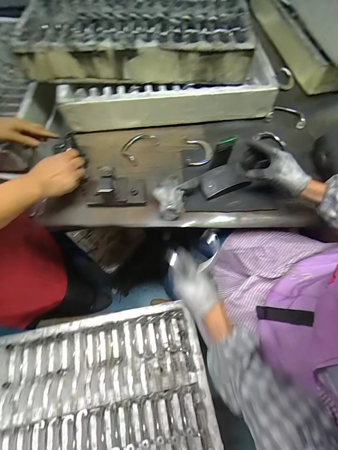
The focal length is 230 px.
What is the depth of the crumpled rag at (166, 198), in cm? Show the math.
Opposite edges: (170, 176), (170, 221)
Physical span ~ 9.6 cm
Span in pixels = 221 - 176 = 45 px
Distance = focal length * physical span / span in pixels = 230 * 9.6 / 45 = 49.1 cm
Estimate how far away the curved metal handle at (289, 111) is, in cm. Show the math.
Opposite edges: (266, 115), (306, 124)
Physical span ~ 11.2 cm
Span in pixels = sqrt((306 - 266)**2 + (124 - 115)**2) = 41 px
Distance = focal length * physical span / span in pixels = 230 * 11.2 / 41 = 62.8 cm
